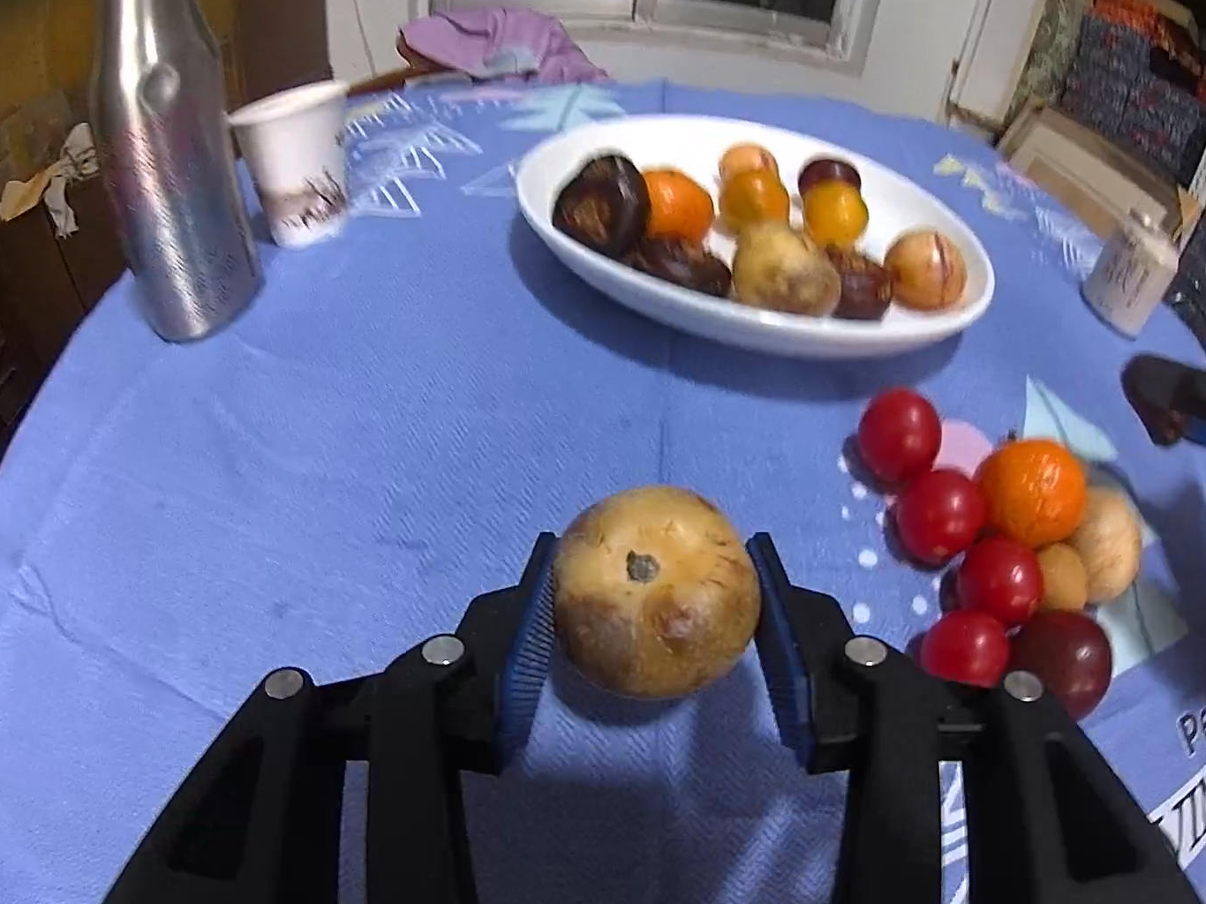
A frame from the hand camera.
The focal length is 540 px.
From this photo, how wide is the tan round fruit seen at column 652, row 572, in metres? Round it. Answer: 0.04 m
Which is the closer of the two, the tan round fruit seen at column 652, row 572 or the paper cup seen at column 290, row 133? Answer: The tan round fruit
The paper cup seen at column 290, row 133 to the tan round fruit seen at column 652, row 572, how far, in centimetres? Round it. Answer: 28 cm
